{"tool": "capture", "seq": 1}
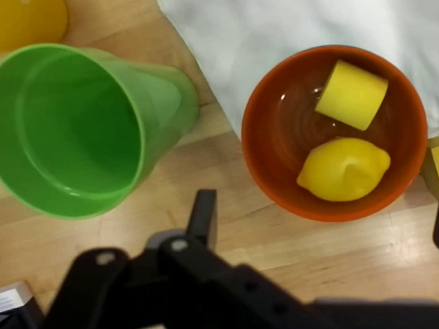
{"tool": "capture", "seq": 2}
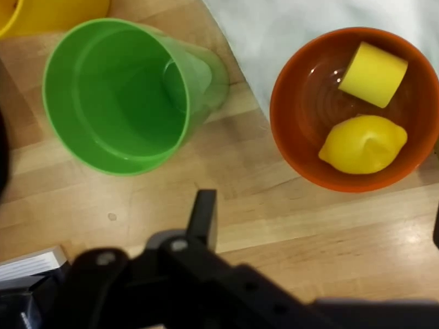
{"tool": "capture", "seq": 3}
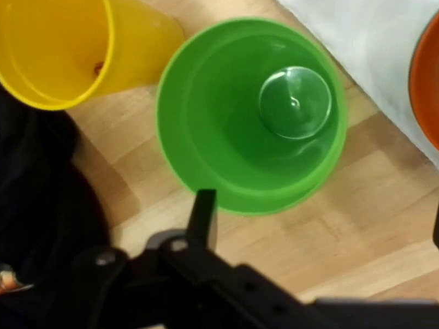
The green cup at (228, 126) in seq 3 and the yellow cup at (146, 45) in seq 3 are 7.4 centimetres apart.
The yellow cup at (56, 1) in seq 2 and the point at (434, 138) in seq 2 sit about 27.9 centimetres from each other.
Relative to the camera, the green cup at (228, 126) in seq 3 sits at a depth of 25.3 centimetres.
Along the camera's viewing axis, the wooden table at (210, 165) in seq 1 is 35.0 centimetres out.
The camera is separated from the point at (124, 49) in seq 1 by 33.9 centimetres.
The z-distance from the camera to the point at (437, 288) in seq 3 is 30.6 centimetres.
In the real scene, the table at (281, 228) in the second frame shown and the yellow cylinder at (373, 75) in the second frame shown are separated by 17.8 centimetres, point to point.
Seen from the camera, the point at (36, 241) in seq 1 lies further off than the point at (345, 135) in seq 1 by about 12.1 centimetres.
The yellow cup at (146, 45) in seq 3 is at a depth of 26.1 centimetres.
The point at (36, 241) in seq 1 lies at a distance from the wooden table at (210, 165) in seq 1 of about 19.8 centimetres.
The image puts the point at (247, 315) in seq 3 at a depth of 8.1 centimetres.
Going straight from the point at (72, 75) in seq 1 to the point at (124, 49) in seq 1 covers 9.8 centimetres.
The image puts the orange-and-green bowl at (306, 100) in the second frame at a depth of 32.1 centimetres.
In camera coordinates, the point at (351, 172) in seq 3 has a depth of 31.0 centimetres.
